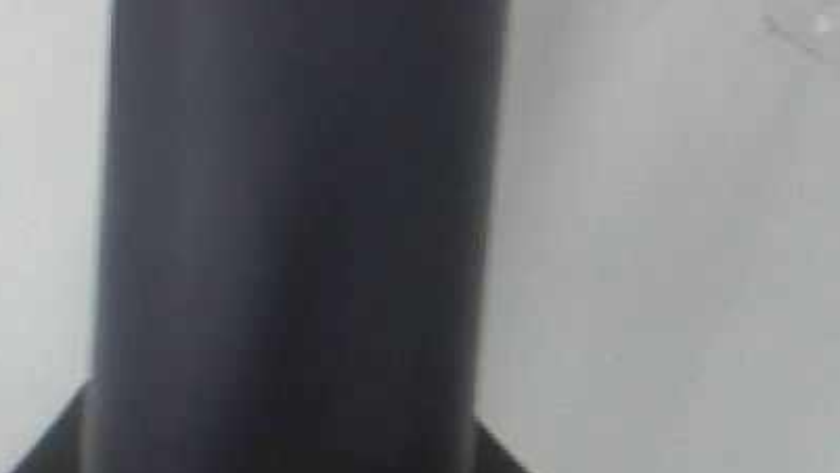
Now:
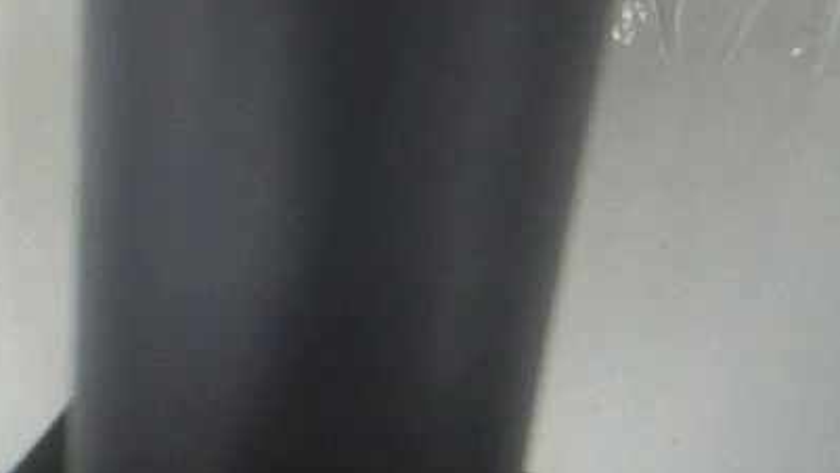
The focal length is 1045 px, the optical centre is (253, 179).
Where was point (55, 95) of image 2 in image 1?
[637, 14]
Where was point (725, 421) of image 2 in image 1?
out of view
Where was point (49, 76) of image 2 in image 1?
[638, 3]
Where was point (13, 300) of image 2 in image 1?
[567, 127]
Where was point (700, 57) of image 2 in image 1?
out of view
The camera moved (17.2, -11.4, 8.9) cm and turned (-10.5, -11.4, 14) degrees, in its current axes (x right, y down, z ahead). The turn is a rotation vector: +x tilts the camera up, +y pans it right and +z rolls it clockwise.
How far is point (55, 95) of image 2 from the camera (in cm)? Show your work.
Match in image 1: (637, 14)
Lens distortion: small
Corrected for the turn = (637, 14) rotated by (10.5, 11.4, -14) degrees = (838, -350)
Parallax in x = 838 - 55 = 783 px
Pixels from centre = 838 - 253 = 585 px
Depth = (focal length * move right - pixels from centre * move ahead) / parallax = (1045 * 17.2 - 585 * 8.9) / 783 = (17974 - 5206.5) / 783 = 12767.5 / 783 = 16.3 cm
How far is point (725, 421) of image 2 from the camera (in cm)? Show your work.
Match in image 1: out of view, so can't triangulate
Depth by eye ~ 17.7 cm
